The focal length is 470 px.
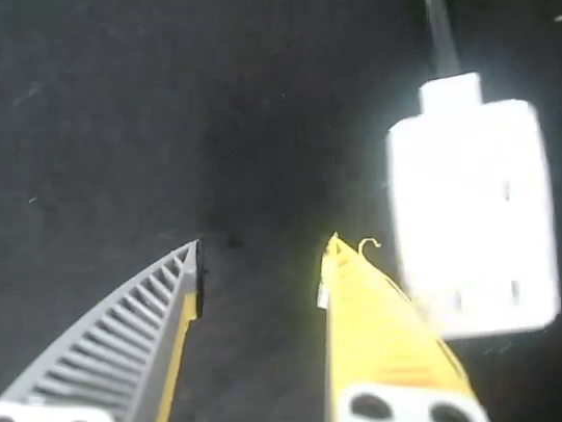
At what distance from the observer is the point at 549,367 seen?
5.31 inches

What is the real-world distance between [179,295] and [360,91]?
0.066m

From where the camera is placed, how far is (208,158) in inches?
4.88

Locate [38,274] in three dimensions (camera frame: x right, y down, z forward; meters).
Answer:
(-0.071, 0.019, 0.137)

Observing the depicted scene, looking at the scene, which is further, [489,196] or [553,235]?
[553,235]

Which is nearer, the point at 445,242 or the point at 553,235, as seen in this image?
the point at 445,242

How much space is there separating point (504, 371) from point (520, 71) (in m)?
0.080

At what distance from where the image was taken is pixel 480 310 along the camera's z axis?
9.9 cm

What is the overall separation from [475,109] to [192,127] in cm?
6.7

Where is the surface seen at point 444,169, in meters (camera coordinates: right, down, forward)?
(0.033, -0.008, 0.098)

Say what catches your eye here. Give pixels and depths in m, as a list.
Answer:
- white boxy outlet socket [475, 218]: 0.097 m

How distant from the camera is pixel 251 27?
0.114 metres

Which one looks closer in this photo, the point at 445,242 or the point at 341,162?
the point at 445,242

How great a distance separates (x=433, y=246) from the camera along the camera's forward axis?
0.099 m

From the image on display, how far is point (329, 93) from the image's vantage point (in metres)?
0.118

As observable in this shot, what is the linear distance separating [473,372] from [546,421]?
0.026 m

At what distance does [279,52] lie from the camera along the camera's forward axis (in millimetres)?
116

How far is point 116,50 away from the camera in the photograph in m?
0.117
